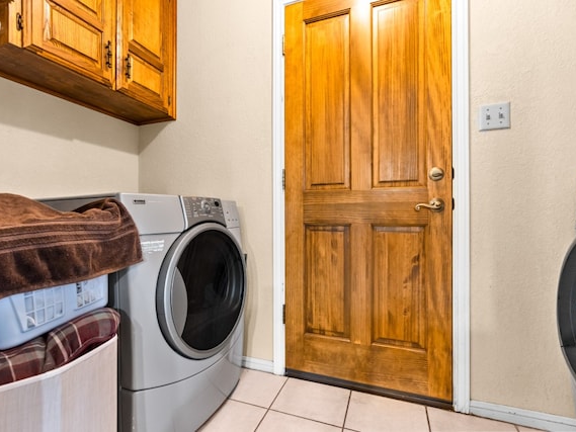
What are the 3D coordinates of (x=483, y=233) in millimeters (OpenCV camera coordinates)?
(824, 72, 1257)

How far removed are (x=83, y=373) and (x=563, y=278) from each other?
58.9 inches

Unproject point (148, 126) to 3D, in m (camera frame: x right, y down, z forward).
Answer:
(-0.94, -0.60, 1.92)

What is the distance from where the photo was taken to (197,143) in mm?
1759

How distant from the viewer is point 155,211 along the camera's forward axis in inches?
37.8

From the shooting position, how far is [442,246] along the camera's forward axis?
1300 millimetres

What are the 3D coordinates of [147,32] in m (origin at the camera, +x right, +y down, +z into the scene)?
(-0.77, -1.01, 1.57)

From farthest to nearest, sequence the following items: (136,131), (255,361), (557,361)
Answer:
(136,131) > (255,361) > (557,361)

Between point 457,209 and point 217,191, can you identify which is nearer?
point 457,209

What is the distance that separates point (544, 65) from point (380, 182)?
75cm

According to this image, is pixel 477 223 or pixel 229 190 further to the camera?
pixel 229 190

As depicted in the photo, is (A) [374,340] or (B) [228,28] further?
(B) [228,28]

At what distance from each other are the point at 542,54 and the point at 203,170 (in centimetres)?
165

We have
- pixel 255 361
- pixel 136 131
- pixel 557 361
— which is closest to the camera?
pixel 557 361

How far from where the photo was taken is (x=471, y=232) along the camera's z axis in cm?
127

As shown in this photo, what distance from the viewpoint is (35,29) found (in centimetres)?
108

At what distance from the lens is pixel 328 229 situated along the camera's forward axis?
4.88 feet

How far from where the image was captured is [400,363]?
1.36 meters

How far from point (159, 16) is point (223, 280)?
157cm

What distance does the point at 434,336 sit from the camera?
1.30 meters

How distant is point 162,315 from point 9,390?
41 centimetres

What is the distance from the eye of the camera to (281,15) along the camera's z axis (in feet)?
5.09

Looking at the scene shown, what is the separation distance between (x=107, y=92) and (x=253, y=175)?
0.85 metres
